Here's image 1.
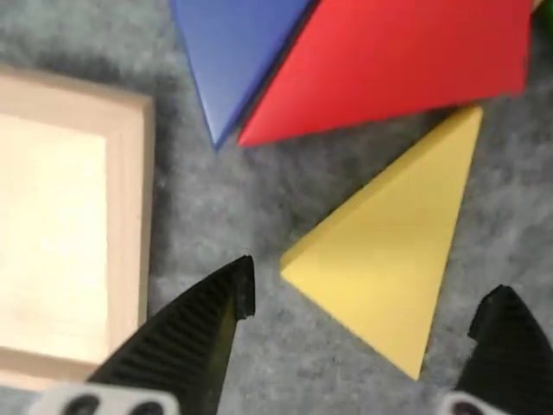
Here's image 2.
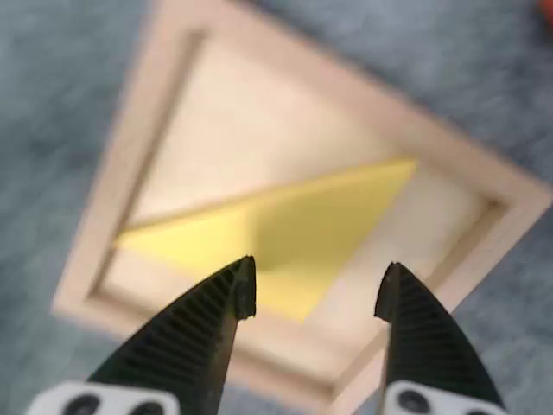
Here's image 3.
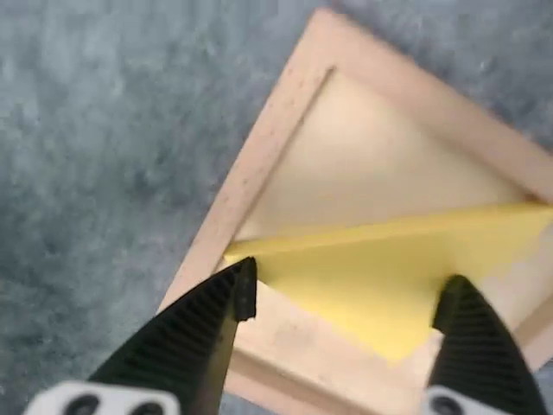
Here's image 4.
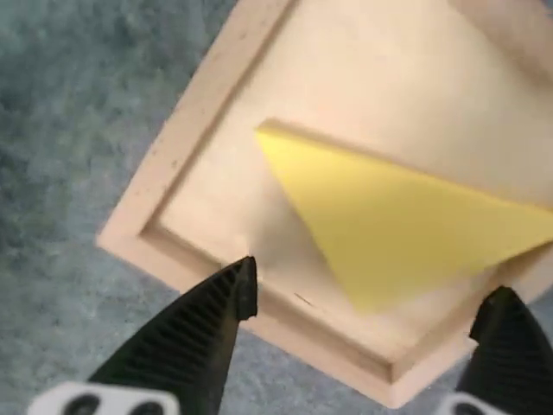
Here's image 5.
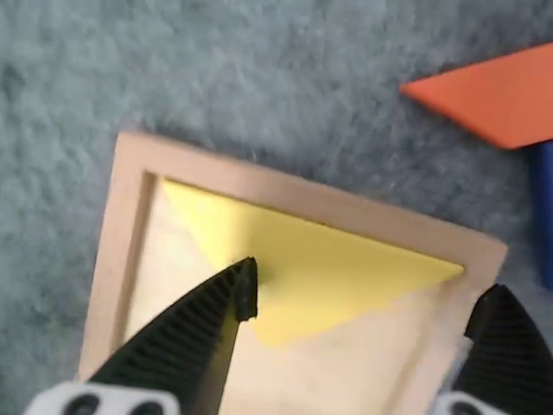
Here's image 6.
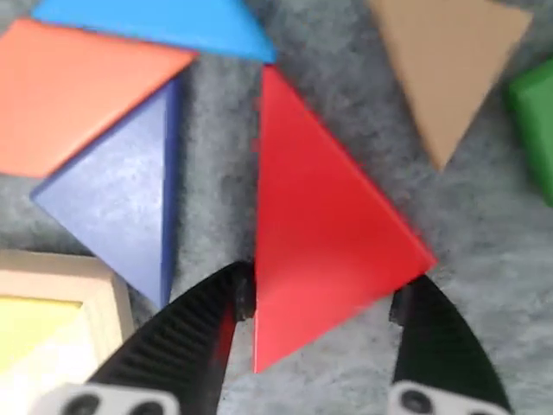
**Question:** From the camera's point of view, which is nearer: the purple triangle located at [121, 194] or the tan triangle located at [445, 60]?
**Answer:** tan triangle

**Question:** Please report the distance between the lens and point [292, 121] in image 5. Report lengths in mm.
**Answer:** 126

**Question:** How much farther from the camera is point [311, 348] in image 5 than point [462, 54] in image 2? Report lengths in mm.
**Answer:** 31

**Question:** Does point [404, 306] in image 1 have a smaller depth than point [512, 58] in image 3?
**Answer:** No.

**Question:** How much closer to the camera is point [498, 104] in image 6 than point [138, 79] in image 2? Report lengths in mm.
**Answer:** 21

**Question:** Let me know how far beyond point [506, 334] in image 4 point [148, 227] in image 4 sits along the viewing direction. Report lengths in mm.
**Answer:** 35

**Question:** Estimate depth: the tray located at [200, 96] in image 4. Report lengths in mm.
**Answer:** 106

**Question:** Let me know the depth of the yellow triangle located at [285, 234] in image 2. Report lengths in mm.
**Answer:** 135

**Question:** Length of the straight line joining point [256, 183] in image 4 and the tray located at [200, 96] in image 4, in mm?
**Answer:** 31

